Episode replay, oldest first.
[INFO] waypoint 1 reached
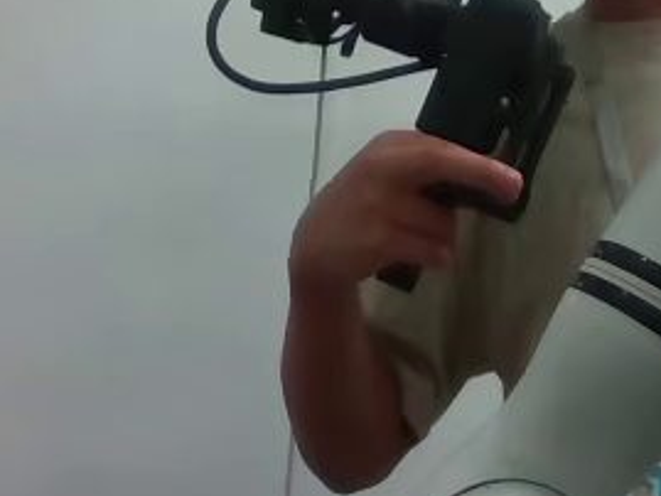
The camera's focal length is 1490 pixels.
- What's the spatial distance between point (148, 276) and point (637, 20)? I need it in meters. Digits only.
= 0.53
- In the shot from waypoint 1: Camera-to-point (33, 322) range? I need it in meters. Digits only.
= 1.22
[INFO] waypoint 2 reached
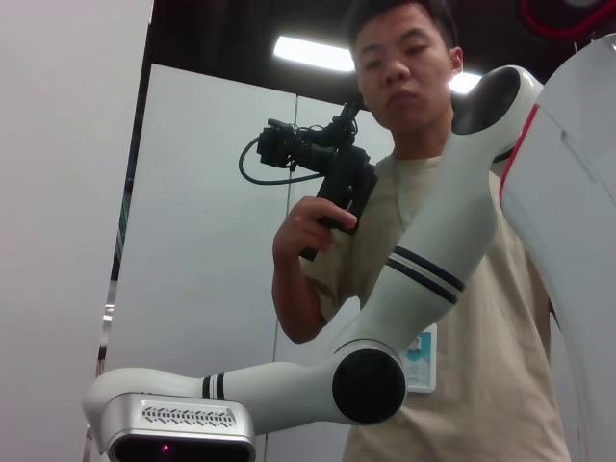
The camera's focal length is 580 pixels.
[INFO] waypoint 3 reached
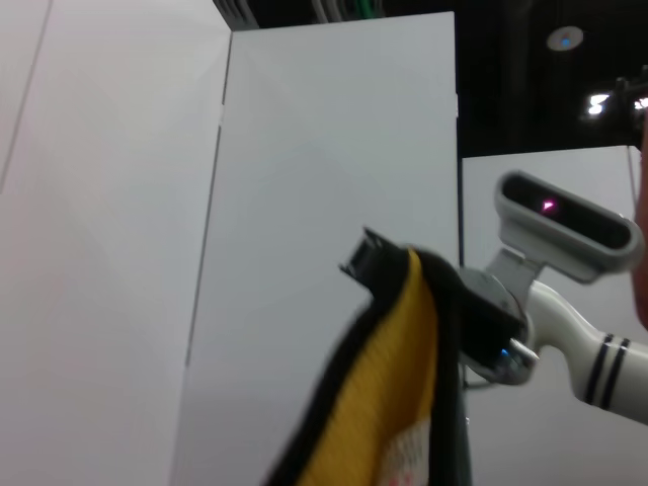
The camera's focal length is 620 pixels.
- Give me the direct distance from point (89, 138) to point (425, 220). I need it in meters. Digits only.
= 0.48
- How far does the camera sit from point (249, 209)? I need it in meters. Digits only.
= 1.00
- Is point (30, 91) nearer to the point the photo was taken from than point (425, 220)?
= yes
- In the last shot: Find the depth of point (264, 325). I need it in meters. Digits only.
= 0.92
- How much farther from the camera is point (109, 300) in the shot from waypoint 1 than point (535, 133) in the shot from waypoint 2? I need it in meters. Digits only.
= 0.87
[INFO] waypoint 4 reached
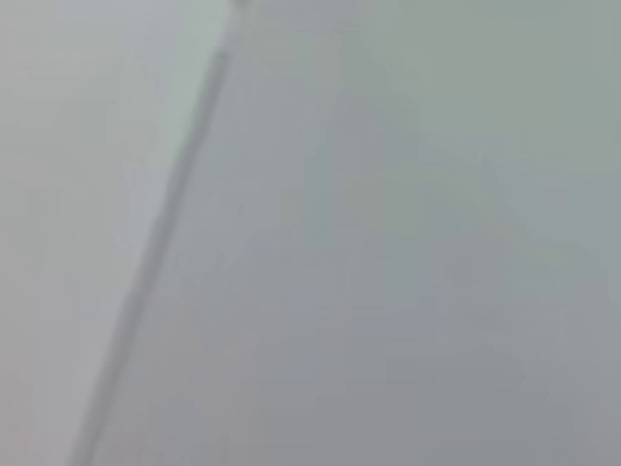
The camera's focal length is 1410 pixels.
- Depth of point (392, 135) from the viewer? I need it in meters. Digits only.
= 1.12
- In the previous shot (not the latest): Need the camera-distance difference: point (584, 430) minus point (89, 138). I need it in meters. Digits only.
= 0.38
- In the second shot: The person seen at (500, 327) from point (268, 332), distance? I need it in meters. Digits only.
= 0.60
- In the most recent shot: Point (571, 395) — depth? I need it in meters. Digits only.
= 1.00
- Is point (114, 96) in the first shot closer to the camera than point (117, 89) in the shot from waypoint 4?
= no
